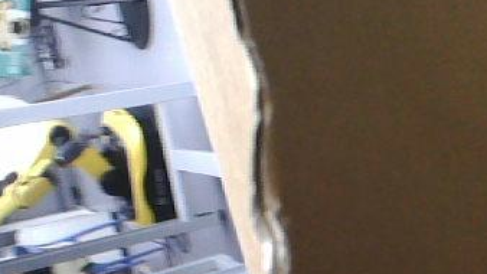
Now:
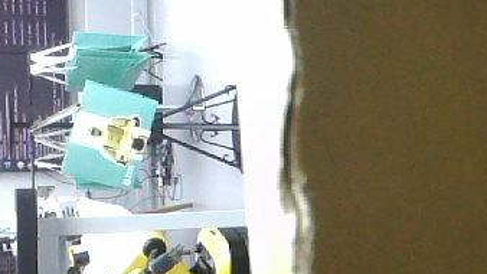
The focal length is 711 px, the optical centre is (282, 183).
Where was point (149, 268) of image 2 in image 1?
[57, 157]
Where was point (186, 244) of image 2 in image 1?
[91, 128]
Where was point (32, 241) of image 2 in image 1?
out of view
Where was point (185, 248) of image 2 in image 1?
[91, 132]
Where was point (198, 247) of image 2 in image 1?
[104, 129]
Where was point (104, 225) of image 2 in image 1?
[0, 119]
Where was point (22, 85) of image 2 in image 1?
out of view
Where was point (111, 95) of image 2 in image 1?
out of view
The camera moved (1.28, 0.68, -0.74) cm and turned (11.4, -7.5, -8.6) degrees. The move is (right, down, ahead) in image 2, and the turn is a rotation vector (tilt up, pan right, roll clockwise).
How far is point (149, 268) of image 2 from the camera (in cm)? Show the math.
In image 1: (57, 157)
Lens distortion: small
Without the rotation = (57, 157) rotated by (-11.4, 7.5, 8.6) degrees = (150, 272)
Disparity in y = 272 - 268 = 4 px, too small to triangulate
Depth by eye ≈ 351.2 cm
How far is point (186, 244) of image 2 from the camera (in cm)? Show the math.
In image 1: (91, 128)
Lens distortion: small
Without the rotation = (91, 128) rotated by (-11.4, 7.5, 8.6) degrees = (187, 249)
Disparity in y = 249 - 244 = 5 px, too small to triangulate
Depth by eye ≈ 363.3 cm
